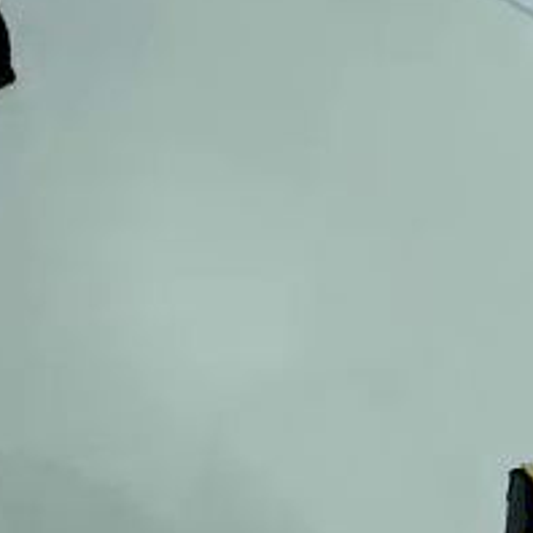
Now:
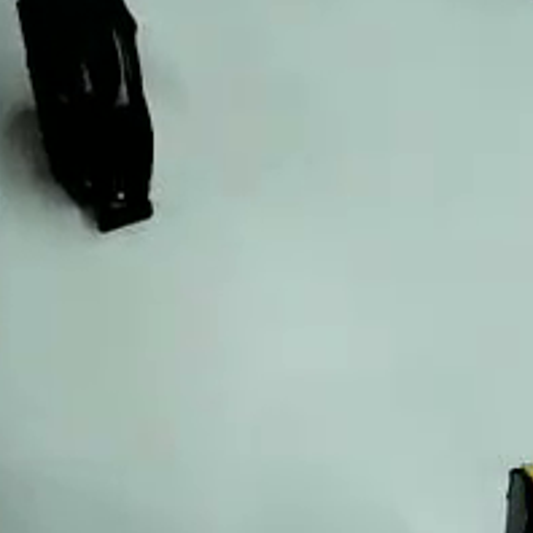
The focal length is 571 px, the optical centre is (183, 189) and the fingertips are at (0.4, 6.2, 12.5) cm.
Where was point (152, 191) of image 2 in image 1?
[13, 62]
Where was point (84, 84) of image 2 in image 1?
out of view
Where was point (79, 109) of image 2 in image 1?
out of view
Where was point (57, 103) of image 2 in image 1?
out of view
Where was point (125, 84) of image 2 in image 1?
out of view
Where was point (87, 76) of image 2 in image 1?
out of view
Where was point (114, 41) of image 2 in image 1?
out of view
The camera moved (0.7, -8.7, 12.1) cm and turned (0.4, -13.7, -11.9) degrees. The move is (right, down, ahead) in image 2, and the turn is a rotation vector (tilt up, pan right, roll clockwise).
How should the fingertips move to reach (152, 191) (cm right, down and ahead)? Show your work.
In image 1: (13, 62)
Lens distortion: small
Without the rotation = (13, 62) rotated by (-0.4, 13.7, 11.9) degrees = (181, 53)
Shift in y = 53 − 191 = -138 px
Pixels from centre = 53 − 189 = -136 px
Depth = (focal length × move down − pixels from centre × move ahead) ÷ shift = (571 × (-8.7) − (-136) × 12.1) ÷ (-138) = (-4967.7 − (-1645.6)) ÷ (-138) = -3322.1 ÷ (-138) = 24.1 cm
Right of the camera = (x − centre x) × depth ÷ focal length = (152 − 183) × 24.1 ÷ 571 = -1.3 cm
Down from the camera = (y − centre y) × depth ÷ focal length = (191 − 189) × 24.1 ÷ 571 = 0.1 cm
Offset = (right, down, depth) − fingertips = (-1.3, 0.1, 24.1) − (0.4, 6.2, 12.5) = (-1.7, -6.1, 11.6) cm
Between the fingers? no
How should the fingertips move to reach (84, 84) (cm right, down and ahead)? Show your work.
In image 1: out of view, so can't triangulate
Estimated depth ≈ 23.1 cm
Right of the camera = (x − centre x) × depth ÷ focal length = (84 − 183) × 23.1 ÷ 571 = -4.0 cm
Down from the camera = (y − centre y) × depth ÷ focal length = (84 − 189) × 23.1 ÷ 571 = -4.2 cm
Offset = (right, down, depth) − fingertips = (-4.0, -4.2, 23.1) − (0.4, 6.2, 12.5) = (-4.4, -10.4, 10.6) cm
Between the fingers? no
